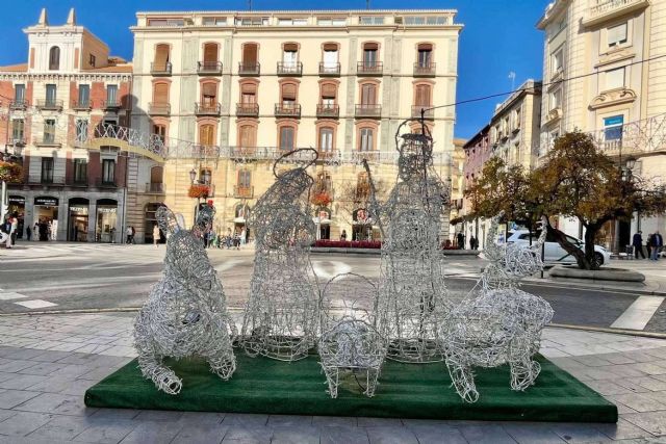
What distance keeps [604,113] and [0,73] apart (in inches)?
1659

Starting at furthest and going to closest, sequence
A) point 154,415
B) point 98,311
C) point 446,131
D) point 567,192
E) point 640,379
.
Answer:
1. point 446,131
2. point 567,192
3. point 98,311
4. point 640,379
5. point 154,415

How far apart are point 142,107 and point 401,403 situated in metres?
36.7

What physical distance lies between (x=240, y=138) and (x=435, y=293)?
105 feet

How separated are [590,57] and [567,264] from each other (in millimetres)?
15079

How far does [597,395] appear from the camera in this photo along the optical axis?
3689mm

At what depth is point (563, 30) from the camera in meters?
28.8

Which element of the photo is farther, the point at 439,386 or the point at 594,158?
the point at 594,158

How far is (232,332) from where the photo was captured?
4.53 metres

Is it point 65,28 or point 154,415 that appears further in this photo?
point 65,28

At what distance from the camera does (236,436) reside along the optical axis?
3141mm

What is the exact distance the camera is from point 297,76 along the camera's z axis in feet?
113

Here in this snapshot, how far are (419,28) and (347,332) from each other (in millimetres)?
33805

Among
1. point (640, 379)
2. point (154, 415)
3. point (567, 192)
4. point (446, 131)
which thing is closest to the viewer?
point (154, 415)

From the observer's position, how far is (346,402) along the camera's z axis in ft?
11.3

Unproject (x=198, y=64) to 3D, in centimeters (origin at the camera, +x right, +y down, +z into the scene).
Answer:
(-1030, -1201, 3494)

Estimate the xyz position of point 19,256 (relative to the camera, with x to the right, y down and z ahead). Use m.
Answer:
(-12.32, 1.35, 17.94)

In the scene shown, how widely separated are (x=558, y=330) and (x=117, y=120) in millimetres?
35825

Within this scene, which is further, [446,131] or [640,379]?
[446,131]

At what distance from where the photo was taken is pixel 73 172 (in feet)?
115

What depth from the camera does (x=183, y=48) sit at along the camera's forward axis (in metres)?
35.3

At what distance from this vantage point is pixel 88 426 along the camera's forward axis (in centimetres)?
324

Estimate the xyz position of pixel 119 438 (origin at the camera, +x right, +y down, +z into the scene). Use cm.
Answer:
(-145, 146, 309)
